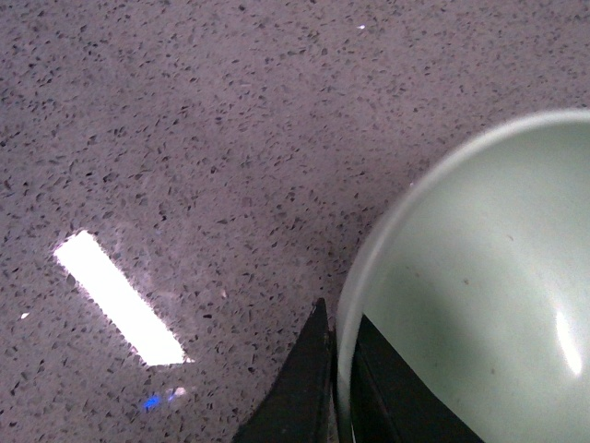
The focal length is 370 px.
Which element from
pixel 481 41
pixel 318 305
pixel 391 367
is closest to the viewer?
pixel 391 367

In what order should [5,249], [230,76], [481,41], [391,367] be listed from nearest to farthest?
[391,367] < [5,249] < [230,76] < [481,41]

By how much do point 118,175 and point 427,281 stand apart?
115mm

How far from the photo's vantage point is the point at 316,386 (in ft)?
0.222

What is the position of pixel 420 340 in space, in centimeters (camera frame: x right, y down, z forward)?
(4.1, 3.7, 12.0)

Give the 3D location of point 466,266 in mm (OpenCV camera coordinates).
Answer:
(57, 13, 121)

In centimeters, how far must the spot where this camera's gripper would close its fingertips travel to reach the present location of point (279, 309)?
3.9

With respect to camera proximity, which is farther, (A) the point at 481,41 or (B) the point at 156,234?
(A) the point at 481,41

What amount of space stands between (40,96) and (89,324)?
86mm

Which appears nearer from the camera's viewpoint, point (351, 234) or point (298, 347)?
point (298, 347)

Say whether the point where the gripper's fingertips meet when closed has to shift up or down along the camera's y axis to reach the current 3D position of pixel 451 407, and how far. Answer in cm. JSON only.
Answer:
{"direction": "down", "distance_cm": 3.8}

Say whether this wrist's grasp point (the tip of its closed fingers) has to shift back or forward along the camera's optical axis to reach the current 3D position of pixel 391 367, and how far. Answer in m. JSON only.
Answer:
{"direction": "back", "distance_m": 0.028}

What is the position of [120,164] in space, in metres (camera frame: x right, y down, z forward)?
(-0.065, -0.023, 0.135)

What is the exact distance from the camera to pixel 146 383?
0.410 ft

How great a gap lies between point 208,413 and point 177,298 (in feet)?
0.136

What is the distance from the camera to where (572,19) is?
0.595ft

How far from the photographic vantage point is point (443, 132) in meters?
0.159

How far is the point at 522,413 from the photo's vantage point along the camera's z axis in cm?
12.7

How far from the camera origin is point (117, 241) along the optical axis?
0.428 ft

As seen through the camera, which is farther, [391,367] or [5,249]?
[5,249]

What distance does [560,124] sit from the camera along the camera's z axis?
99 millimetres

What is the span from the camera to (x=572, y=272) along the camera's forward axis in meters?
0.125

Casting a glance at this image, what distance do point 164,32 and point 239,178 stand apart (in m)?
0.067

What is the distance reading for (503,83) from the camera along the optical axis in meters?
0.169

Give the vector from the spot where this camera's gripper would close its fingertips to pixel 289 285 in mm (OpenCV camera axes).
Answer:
(-10, 0, 38)

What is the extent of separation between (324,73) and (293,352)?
4.74 inches

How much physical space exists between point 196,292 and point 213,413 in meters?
0.042
